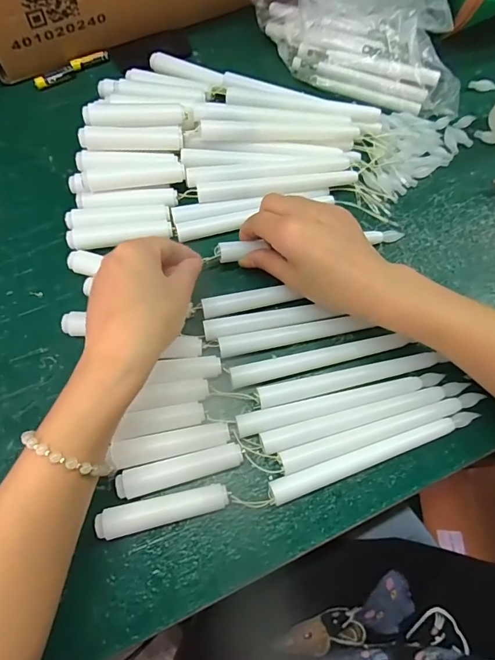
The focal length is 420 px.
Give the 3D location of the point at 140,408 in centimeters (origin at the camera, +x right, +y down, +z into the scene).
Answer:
(-7.7, 5.6, 30.1)

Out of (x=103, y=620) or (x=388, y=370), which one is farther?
(x=388, y=370)

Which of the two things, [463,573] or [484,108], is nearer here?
[463,573]

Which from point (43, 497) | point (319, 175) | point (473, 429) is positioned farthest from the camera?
point (319, 175)

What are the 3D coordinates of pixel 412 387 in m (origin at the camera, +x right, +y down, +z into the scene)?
(0.131, 0.046, 0.332)

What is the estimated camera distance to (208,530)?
0.298 m

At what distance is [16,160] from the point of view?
1.311 feet

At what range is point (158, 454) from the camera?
0.983ft

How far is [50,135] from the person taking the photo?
1.337 feet

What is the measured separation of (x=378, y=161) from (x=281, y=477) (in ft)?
1.019

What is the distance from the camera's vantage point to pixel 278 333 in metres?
0.329

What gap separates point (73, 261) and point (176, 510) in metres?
0.215

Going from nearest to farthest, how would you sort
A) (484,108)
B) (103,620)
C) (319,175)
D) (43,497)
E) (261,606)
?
(43,497) < (103,620) < (319,175) < (484,108) < (261,606)

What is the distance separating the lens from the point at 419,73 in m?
0.412

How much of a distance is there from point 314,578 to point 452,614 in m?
0.198

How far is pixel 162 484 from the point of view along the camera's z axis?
29.5 cm

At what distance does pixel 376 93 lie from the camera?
1.404 ft

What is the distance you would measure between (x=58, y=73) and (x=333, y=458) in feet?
1.510

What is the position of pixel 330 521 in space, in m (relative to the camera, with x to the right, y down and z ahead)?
(0.060, 0.139, 0.302)

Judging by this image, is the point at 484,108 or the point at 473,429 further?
the point at 484,108

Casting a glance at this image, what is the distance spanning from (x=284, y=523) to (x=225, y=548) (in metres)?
0.045

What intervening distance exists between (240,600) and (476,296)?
46.0cm

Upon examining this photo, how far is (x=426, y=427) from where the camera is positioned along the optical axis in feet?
1.055
